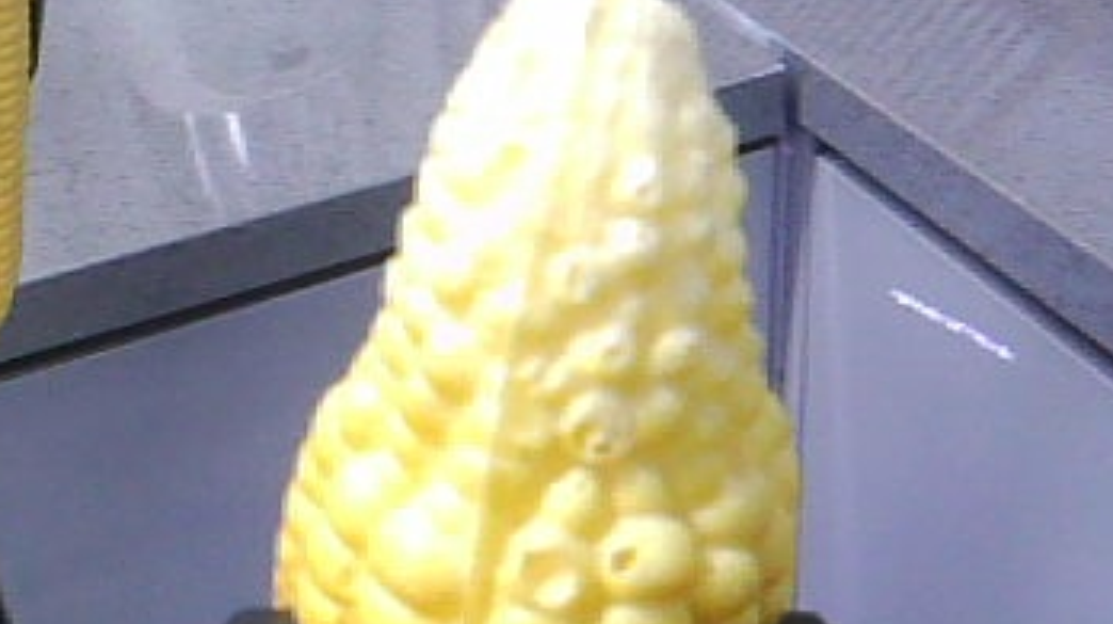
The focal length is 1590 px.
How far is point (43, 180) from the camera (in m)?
0.829
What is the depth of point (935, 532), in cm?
90.6
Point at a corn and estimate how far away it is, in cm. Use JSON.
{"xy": [538, 539], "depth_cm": 10.2}
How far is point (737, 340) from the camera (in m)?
0.109
